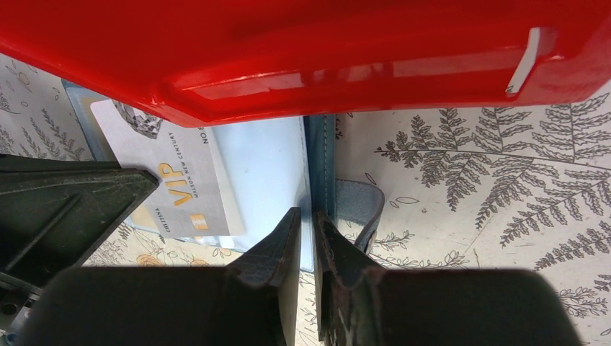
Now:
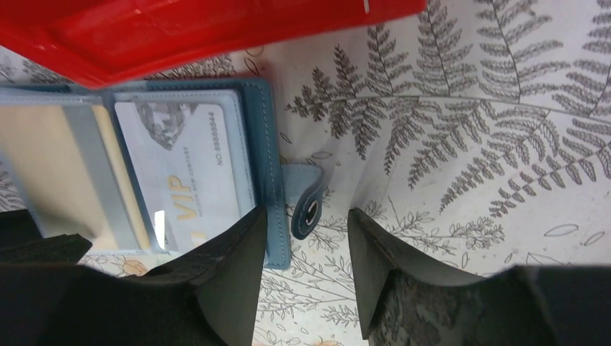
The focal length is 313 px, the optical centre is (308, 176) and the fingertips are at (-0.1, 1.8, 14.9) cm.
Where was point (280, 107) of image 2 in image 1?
[370, 149]
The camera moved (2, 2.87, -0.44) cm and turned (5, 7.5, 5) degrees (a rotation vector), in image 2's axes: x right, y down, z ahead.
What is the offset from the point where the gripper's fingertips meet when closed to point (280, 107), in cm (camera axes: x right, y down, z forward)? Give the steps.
Match in image 1: (370, 149)
Lens distortion: small
With the camera's turn undone = (370, 149) rotated by (-5, -7.5, -5) degrees = (327, 173)
Parallax in y = 173 - 107 = 66 px
Pixels from centre = 173 - 176 = -3 px
Depth = (focal length × move down - pixels from centre × move ahead) / parallax = (313 × 2.87 - (-3) × (-0.44)) / 66 = (898.31 - 1.32) / 66 = 896.99 / 66 = 13.6 cm
Right of the camera = (x - centre x) × depth / focal length = (280 - 308) × 13.6 / 313 = -1.2 cm
Down from the camera = (y - centre y) × depth / focal length = (107 - 176) × 13.6 / 313 = -3.0 cm
From the fingertips = (right, down, depth) - fingertips = (-1.2, -3.0, 13.6) - (-0.1, 1.8, 14.9) = (-1.1, -4.8, -1.3) cm
If I closed now, would that point be between the fingertips? no
